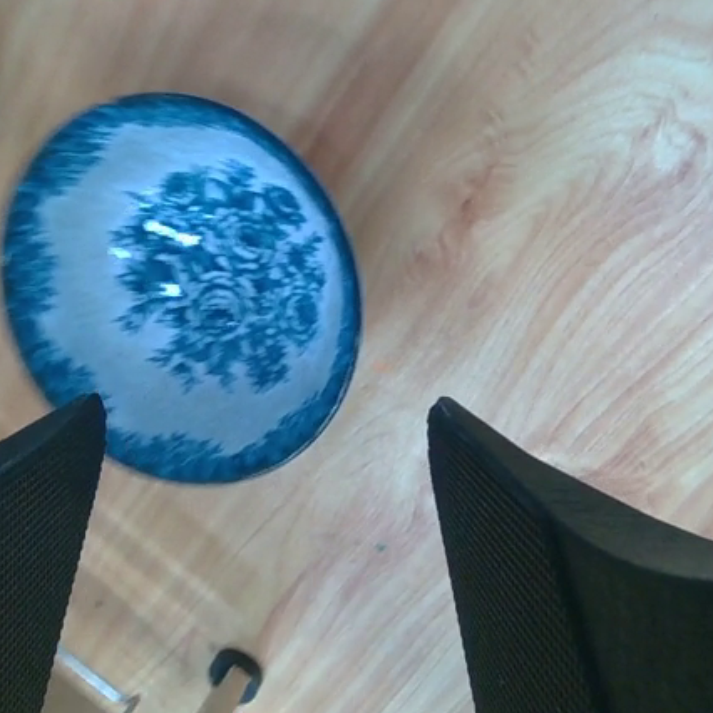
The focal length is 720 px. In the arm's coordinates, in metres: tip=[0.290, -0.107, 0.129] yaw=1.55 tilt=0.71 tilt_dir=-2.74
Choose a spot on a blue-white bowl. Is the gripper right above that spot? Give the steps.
Blue-white bowl: at (183, 276)
Spot straight below the gripper: (344, 337)
Error right in the image ≈ -0.070 m
Error up in the image ≈ 0.007 m
Image right, in the arm's axes = (cos(yaw), sin(yaw)) = (cos(1.55), sin(1.55)) = (0.021, 1.000)
Image up, in the arm's axes = (-sin(yaw), cos(yaw)) = (-1.000, 0.021)
Move = error right × image right + error up × image up = -0.070 × (0.021, 1.000) + 0.007 × (-1.000, 0.021) = (-0.008, -0.070) m
Goal = tip + move = (0.290, -0.107) + (-0.008, -0.070) = (0.282, -0.177) m
Length of the move = √((-0.008)² + (-0.070)²) = 0.070 m
Lined up (within 0.02 m)? 0.070 ≥ 0.02, so no
